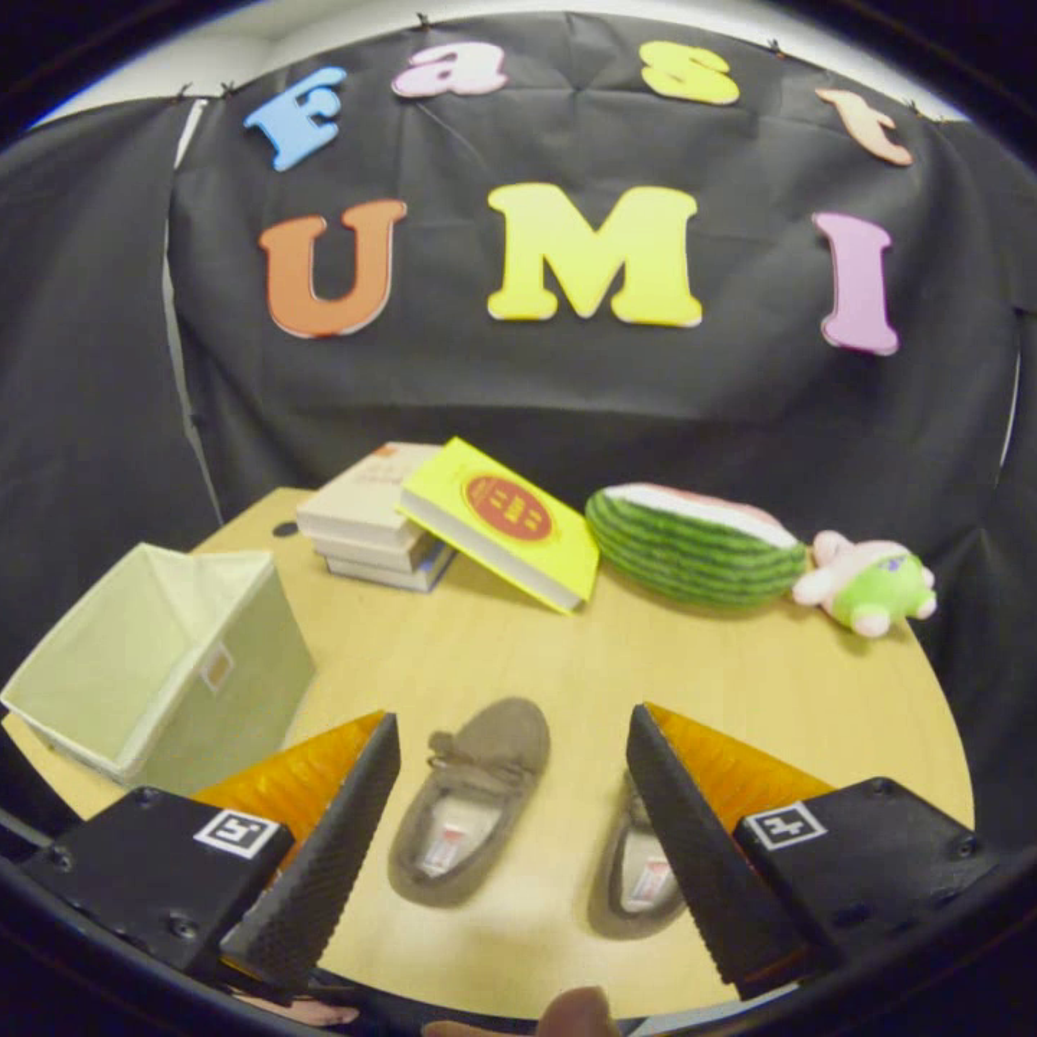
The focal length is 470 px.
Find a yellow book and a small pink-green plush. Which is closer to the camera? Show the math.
Yellow book: at (470, 501), depth ~ 57.7 cm
Small pink-green plush: at (867, 581), depth ~ 45.5 cm
Compare the depths: 45.5 < 57.7
Answer: small pink-green plush
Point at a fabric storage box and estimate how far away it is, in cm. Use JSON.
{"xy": [200, 609], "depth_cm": 42.4}
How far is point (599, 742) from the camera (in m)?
0.387
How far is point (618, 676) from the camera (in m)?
0.465
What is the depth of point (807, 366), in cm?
58.8
